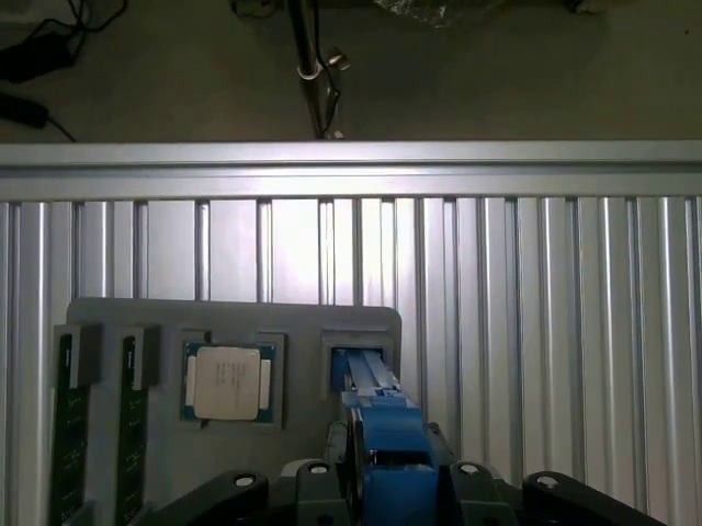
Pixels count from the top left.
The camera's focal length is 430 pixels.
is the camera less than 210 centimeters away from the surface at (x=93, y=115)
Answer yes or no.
yes

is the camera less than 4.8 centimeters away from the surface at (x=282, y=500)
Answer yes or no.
no

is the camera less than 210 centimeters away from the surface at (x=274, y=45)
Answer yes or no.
yes

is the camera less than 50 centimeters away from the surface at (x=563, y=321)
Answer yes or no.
yes

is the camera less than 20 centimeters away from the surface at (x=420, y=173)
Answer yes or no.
no

